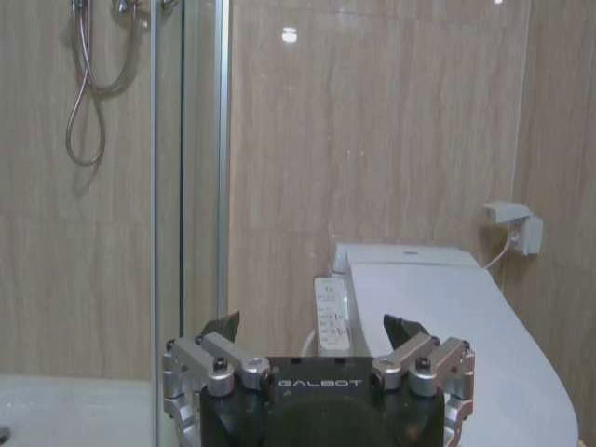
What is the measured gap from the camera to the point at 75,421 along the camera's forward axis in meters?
0.939

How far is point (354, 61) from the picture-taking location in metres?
1.055

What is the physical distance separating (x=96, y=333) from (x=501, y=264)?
57.71 inches

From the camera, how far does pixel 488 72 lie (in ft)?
3.537

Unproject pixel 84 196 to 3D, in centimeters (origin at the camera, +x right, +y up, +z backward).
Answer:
(-73.8, 8.8, -102.6)

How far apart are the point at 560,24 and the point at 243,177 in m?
1.083

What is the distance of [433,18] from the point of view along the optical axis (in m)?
1.061

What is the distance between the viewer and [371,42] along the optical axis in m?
1.055

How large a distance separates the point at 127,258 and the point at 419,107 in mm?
1101

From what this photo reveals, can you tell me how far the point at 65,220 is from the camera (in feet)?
3.370

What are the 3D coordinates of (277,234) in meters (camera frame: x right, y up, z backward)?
(-0.080, -0.009, -1.075)

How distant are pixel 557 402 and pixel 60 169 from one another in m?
1.401

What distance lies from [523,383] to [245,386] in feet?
2.017

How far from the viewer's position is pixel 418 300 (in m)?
0.706

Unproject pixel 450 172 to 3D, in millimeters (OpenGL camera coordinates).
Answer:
(543, 159, -1087)

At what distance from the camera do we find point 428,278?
76.1 cm

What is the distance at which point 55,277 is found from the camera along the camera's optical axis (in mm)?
1035

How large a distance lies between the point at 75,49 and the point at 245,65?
1.839 ft
